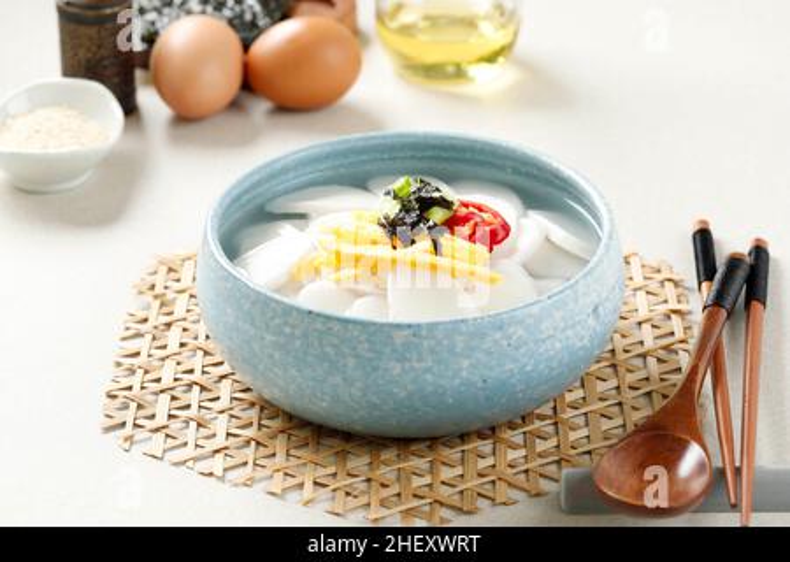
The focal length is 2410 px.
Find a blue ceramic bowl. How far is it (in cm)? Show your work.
Position in the image: (406, 352)
Edges: (202, 302), (620, 302)
Apparent size = 620 - 202 = 418 px
Actual size ≈ 15.9 cm
Depth = focal length * actual size / apparent size = 2410 * 15.9 / 418 = 91.7 cm
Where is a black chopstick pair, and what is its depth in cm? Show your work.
Position in the image: (748, 371)
Edges: (703, 220), (745, 522)
Apparent size = sqrt((745 - 703)^2 + (522 - 220)^2) = 305 px
Actual size ≈ 12.8 cm
Depth = focal length * actual size / apparent size = 2410 * 12.8 / 305 = 101.1 cm
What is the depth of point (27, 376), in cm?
99.5
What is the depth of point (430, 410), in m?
0.908
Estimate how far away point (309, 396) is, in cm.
91.4
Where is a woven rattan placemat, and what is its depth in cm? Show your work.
Position in the image: (378, 469)
Edges: (104, 417), (673, 390)
Apparent size = sqrt((673 - 104)^2 + (417 - 390)^2) = 570 px
Actual size ≈ 22.5 cm
Depth = focal length * actual size / apparent size = 2410 * 22.5 / 570 = 95.1 cm
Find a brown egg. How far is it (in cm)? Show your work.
Position in the image: (304, 62)
Edges: (248, 71), (360, 53)
Apparent size = sqrt((360 - 248)^2 + (71 - 53)^2) = 113 px
Actual size ≈ 5.9 cm
Depth = focal length * actual size / apparent size = 2410 * 5.9 / 113 = 125.8 cm
